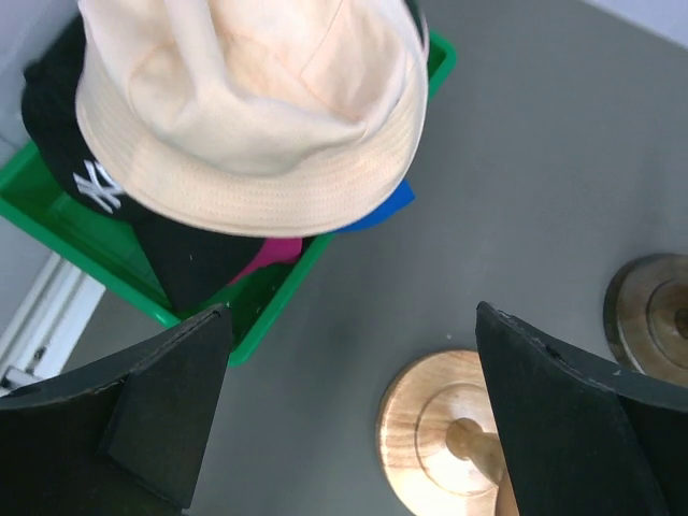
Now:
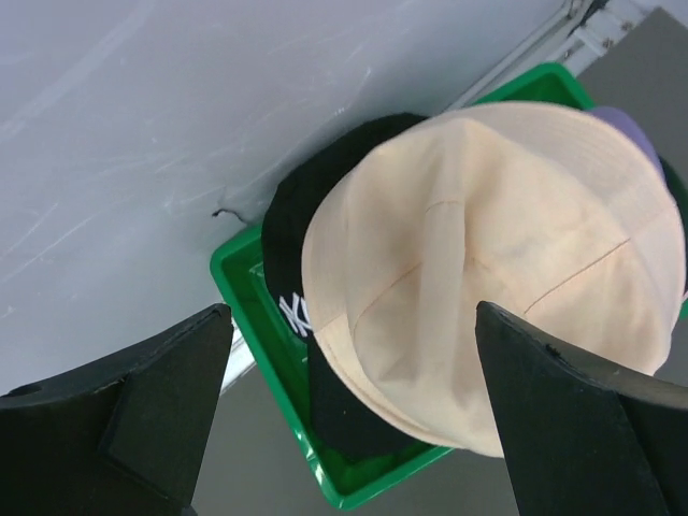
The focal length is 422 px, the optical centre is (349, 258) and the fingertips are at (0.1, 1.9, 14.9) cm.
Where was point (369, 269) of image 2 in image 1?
[123, 45]
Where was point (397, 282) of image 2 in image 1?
[156, 50]
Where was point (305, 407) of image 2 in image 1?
[160, 292]
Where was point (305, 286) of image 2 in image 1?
[94, 149]
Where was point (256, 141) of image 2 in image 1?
out of view
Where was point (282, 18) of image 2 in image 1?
out of view
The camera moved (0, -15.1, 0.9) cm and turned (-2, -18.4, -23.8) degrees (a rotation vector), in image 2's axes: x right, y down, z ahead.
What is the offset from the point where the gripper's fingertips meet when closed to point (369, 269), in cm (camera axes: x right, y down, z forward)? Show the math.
Match in image 1: (123, 45)
Lens distortion: small
Without the rotation = (123, 45) rotated by (2, 18.4, 23.8) degrees = (368, 1)
Shift in y = 1 - 269 = -268 px
Pixels from centre = 1 - 258 = -257 px
Depth = (focal length * move down - pixels from centre * move ahead) / shift = (422 * (-15.1) - (-257) * 0.9) / (-268) = (-6372.2 - (-231.3)) / (-268) = -6140.9 / (-268) = 22.9 cm
Right of the camera = (x - centre x) * depth / focal length = (369 - 349) * 22.9 / 422 = 1.1 cm
Down from the camera = (y - centre y) * depth / focal length = (269 - 258) * 22.9 / 422 = 0.6 cm
From the fingertips = (right, down, depth) - fingertips = (1.1, 0.6, 22.9) - (0.1, 1.9, 14.9) = (1.0, -1.3, 8.0) cm
If I closed now, would that point be between the fingertips? no
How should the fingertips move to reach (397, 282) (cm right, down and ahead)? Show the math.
Match in image 1: (156, 50)
Lens distortion: small
Without the rotation = (156, 50) rotated by (2, 18.4, 23.8) degrees = (394, 13)
Shift in y = 13 - 282 = -269 px
Pixels from centre = 13 - 258 = -245 px
Depth = (focal length * move down - pixels from centre * move ahead) / shift = (422 * (-15.1) - (-245) * 0.9) / (-269) = (-6372.2 - (-220.5)) / (-269) = -6151.7 / (-269) = 22.9 cm
Right of the camera = (x - centre x) * depth / focal length = (397 - 349) * 22.9 / 422 = 2.6 cm
Down from the camera = (y - centre y) * depth / focal length = (282 - 258) * 22.9 / 422 = 1.3 cm
From the fingertips = (right, down, depth) - fingertips = (2.6, 1.3, 22.9) - (0.1, 1.9, 14.9) = (2.5, -0.6, 8.0) cm
If I closed now, would that point be between the fingertips? no
